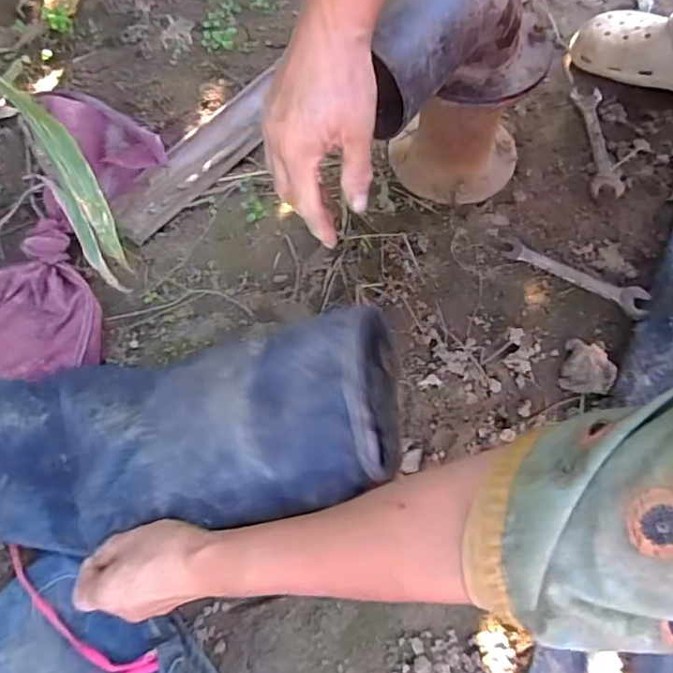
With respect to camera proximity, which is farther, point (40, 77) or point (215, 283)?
point (40, 77)

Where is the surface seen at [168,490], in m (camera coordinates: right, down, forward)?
(-0.122, 0.110, 0.435)

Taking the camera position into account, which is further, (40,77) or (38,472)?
(40,77)

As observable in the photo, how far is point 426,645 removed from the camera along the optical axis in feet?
1.602

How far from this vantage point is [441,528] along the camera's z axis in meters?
0.320

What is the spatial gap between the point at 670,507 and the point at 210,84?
0.706 meters

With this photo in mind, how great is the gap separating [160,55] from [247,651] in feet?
2.314

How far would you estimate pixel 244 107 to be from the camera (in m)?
0.683

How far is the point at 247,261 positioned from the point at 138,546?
0.312 metres

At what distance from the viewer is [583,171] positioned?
2.161 feet

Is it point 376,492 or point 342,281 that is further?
point 342,281

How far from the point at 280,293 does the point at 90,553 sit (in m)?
0.287

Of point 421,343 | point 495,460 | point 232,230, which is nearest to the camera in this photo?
point 495,460

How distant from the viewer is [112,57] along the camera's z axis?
2.456ft

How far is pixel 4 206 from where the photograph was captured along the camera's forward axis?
26.40 inches

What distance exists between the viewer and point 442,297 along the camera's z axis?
23.60 inches

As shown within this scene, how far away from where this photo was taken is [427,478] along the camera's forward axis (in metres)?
0.358

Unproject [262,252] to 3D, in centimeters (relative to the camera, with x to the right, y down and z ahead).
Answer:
(-8.2, -9.5, 63.2)

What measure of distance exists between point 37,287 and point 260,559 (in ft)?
1.218

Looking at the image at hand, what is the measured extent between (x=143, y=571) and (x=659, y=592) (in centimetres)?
31.2

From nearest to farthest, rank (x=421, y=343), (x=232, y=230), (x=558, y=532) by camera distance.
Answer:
1. (x=558, y=532)
2. (x=421, y=343)
3. (x=232, y=230)

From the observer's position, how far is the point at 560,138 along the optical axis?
68.6 centimetres

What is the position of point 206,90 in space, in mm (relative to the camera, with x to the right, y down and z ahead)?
(-172, -326, 729)
